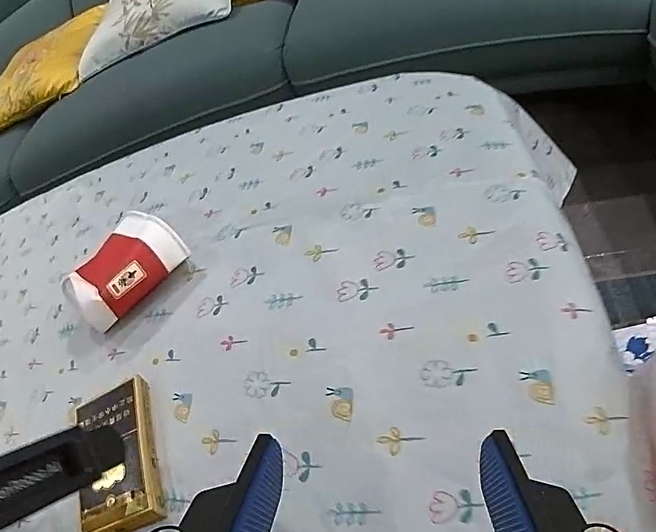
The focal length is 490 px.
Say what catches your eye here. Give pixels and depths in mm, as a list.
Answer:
- dark teal sofa (456, 26): 757 mm

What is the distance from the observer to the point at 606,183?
2.867ft

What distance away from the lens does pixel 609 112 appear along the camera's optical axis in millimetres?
1011

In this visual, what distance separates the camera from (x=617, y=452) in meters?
0.174

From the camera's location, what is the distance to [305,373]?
0.256 metres

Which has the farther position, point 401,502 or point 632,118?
point 632,118

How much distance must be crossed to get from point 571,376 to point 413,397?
0.078 meters

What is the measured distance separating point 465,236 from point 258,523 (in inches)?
9.05

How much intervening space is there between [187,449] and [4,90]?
1.308 m

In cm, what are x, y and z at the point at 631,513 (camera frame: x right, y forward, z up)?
(12.4, 15.4, -10.0)

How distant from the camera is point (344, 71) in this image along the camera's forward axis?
0.814 metres

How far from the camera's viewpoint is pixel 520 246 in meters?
0.267

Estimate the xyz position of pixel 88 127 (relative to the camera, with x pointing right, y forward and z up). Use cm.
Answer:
(-50.3, 91.1, 30.1)

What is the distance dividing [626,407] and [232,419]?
20.0 cm

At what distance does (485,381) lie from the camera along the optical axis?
220 millimetres

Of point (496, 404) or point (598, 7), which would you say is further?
point (598, 7)

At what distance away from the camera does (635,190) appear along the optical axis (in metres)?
0.840

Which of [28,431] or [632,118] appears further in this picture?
[632,118]
